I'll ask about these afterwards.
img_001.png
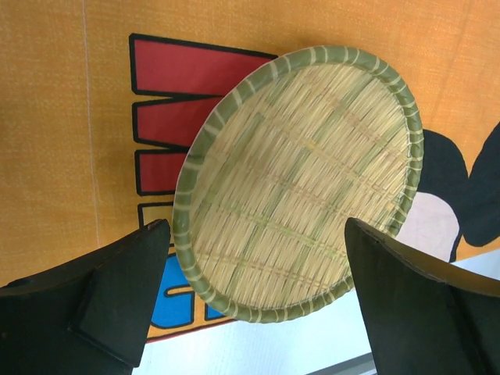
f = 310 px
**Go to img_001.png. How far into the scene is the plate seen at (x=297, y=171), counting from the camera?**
about 7.4 inches

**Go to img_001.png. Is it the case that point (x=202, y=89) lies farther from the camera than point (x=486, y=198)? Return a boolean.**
false

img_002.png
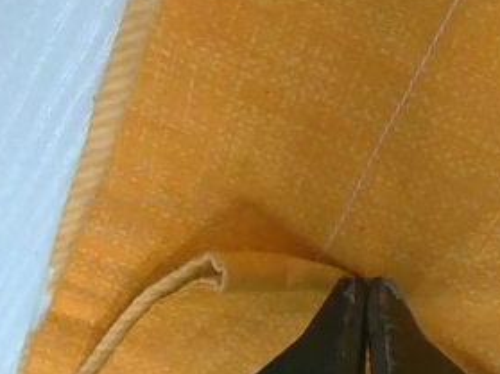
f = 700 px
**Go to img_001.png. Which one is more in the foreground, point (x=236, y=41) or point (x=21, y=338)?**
point (x=21, y=338)

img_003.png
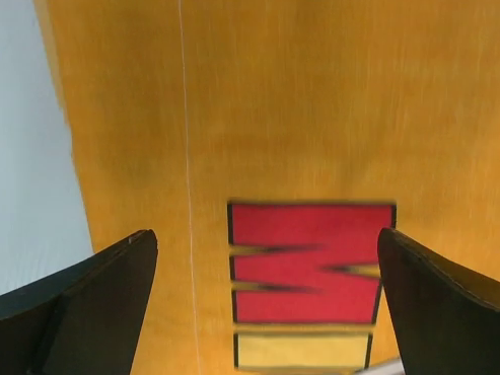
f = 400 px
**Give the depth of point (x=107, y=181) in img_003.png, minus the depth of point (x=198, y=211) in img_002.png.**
1.0 inches

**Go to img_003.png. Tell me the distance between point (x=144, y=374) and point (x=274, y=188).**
about 5.5 inches

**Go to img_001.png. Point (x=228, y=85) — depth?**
about 6.1 inches

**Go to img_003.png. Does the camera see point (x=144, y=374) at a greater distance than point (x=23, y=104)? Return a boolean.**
true

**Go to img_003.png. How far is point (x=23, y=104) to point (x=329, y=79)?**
about 4.7 inches

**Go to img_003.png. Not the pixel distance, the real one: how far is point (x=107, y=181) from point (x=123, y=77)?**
about 1.8 inches

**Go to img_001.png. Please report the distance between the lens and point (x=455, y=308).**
about 2.6 inches

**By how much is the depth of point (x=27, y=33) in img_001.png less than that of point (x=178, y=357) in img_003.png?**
4.0 inches

